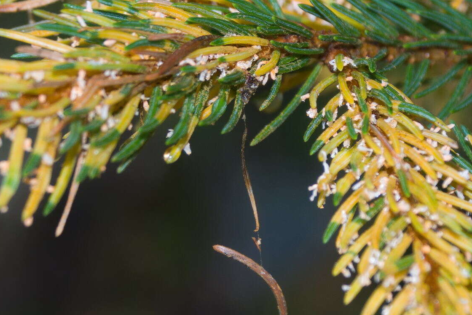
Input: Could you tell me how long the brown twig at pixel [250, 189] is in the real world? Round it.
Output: 1 inch
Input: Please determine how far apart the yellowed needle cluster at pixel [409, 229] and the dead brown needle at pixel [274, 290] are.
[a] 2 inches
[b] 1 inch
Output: [b] 1 inch
